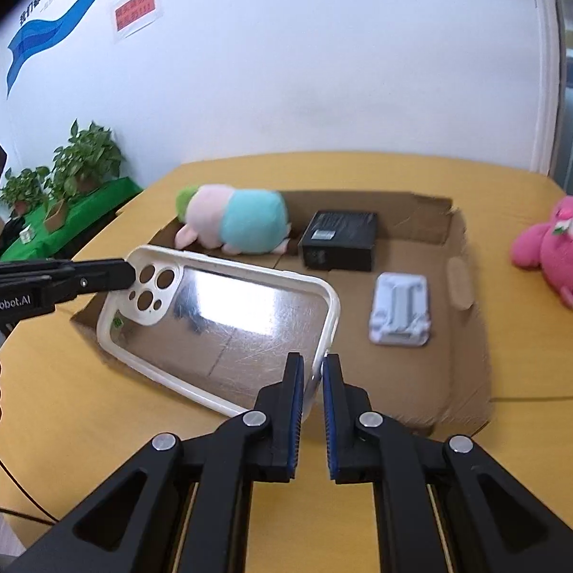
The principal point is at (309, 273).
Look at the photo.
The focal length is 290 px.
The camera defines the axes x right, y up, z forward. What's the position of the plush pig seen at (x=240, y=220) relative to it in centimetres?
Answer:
(-10.5, 9.1, 41.1)
